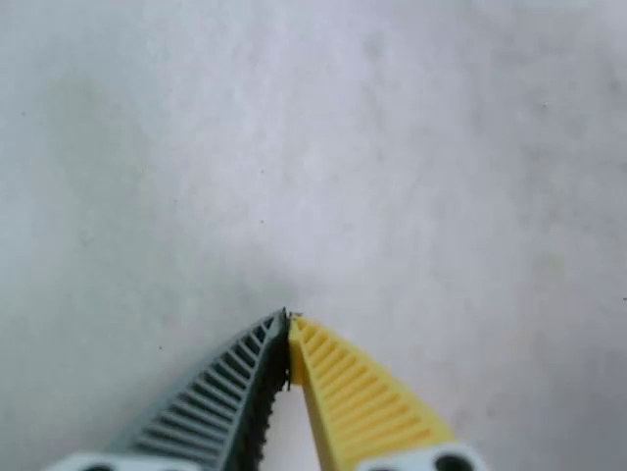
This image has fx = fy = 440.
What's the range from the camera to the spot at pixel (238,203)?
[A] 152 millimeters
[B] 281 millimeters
A
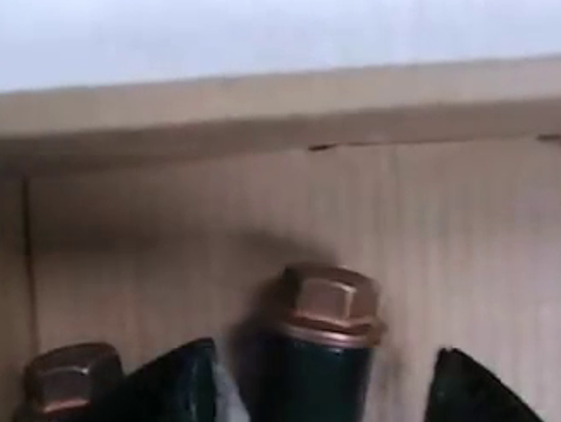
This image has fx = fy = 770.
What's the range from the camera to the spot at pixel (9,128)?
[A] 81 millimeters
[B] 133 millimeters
A
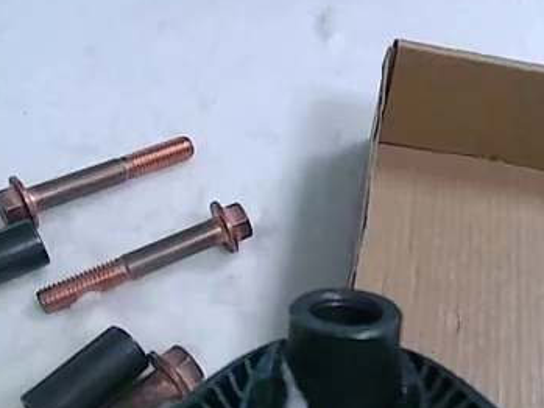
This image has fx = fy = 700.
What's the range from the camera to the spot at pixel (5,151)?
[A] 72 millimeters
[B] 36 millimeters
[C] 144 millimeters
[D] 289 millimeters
D
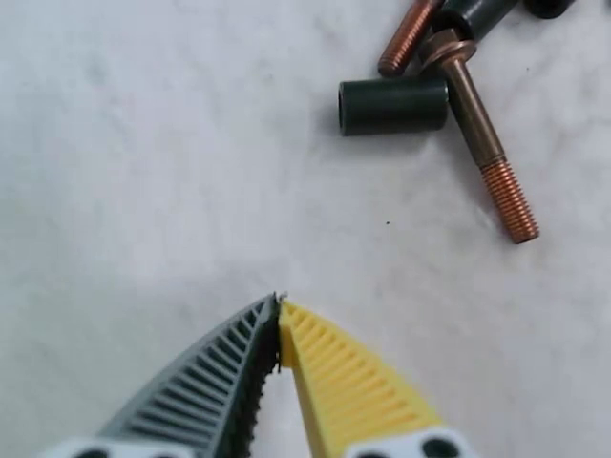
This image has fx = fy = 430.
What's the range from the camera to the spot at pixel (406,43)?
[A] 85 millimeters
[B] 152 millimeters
B
